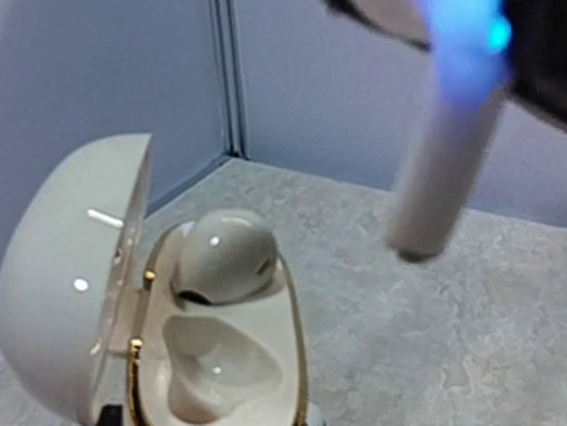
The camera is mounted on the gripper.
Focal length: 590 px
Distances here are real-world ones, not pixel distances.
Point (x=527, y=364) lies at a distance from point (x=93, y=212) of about 61.3 centimeters.
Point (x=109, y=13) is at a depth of 77.6 centimeters.
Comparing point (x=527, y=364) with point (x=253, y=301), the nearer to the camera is point (x=253, y=301).
